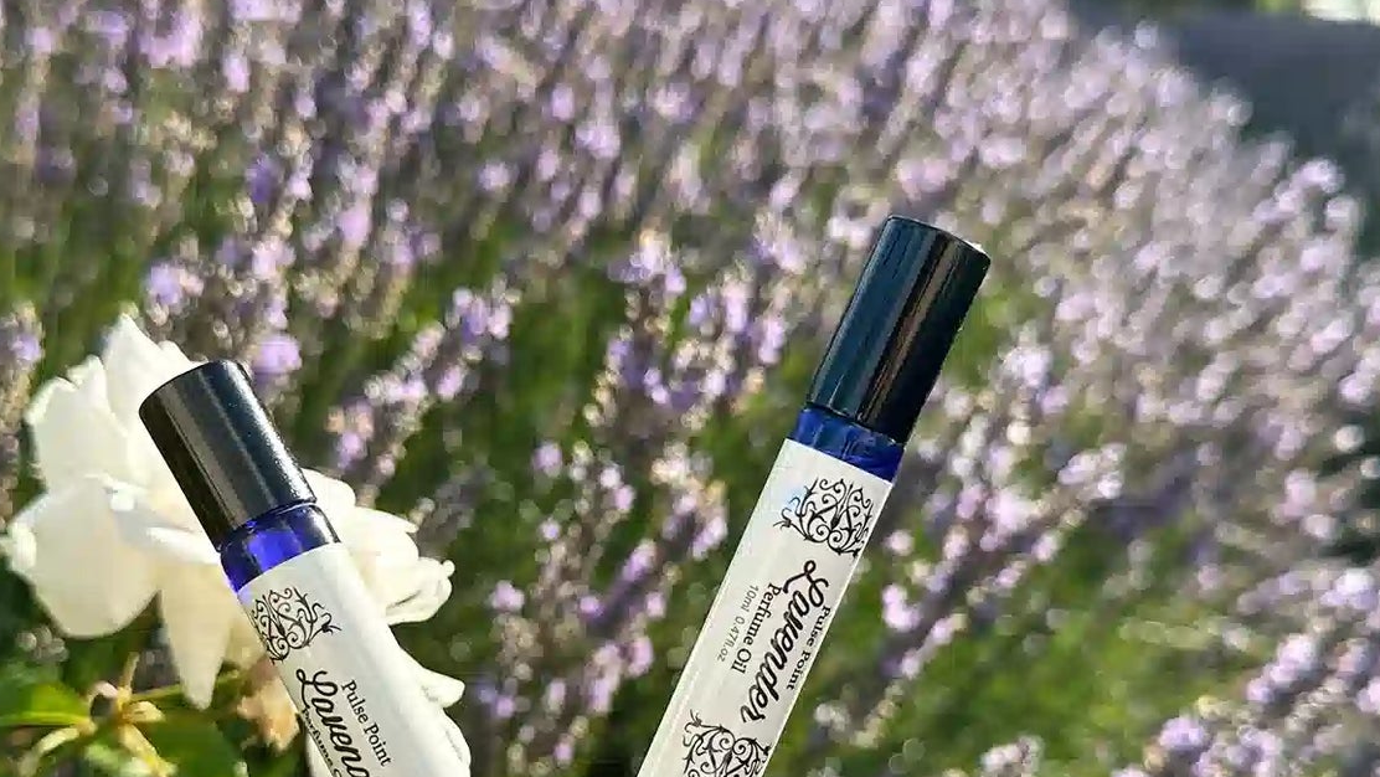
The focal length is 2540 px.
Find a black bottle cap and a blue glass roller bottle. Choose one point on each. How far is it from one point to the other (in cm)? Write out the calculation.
Black bottle cap: pixel (900, 327), depth ≈ 38.3 cm
Blue glass roller bottle: pixel (784, 585), depth ≈ 38.3 cm
Gap across the image ≈ 4.3 cm
Depth gap = 38.3 - 38.3 = 0.0 cm
Distance = sqrt(gap across the image^2 + depth gap^2) = sqrt(4.3^2 + 0.0^2) = 4.3 cm
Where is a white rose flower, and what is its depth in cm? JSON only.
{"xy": [164, 545], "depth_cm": 37.6}
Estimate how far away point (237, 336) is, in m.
0.550
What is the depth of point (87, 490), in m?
0.384
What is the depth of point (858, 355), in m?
0.383
